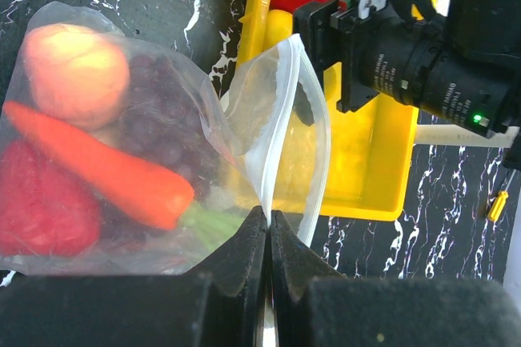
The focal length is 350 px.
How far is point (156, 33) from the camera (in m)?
0.326
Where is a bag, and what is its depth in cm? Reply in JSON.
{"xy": [130, 165], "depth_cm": 25.0}
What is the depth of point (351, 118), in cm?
46.2
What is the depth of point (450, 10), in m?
0.193
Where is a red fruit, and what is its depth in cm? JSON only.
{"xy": [45, 213], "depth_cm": 24.5}
